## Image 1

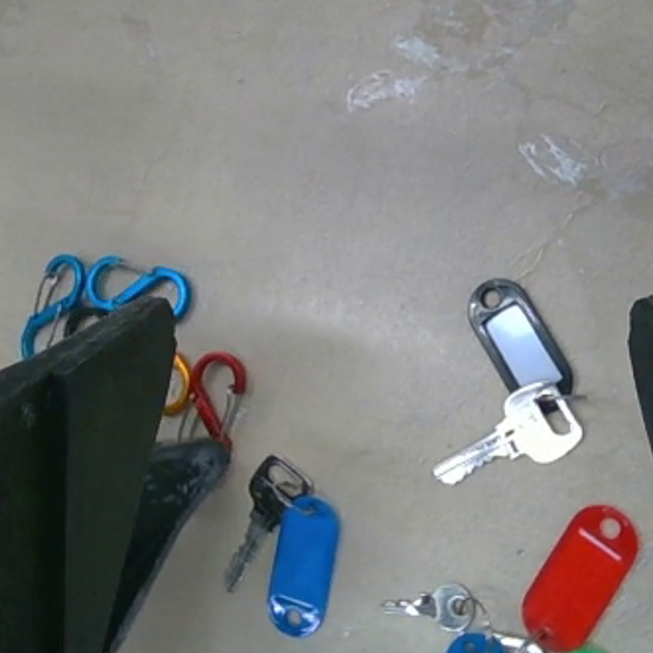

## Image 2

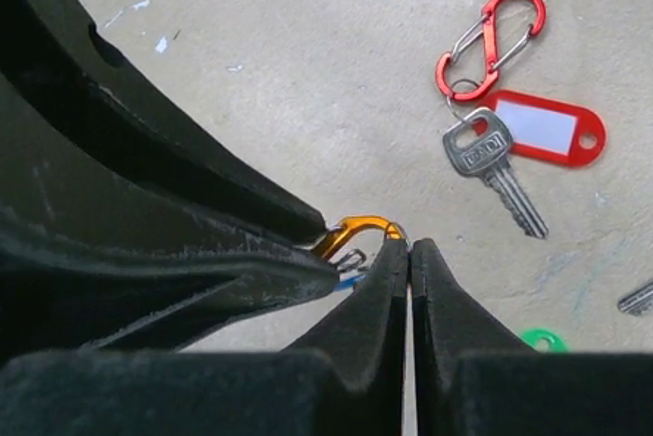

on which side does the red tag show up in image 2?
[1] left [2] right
2
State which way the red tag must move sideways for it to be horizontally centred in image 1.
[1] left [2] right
1
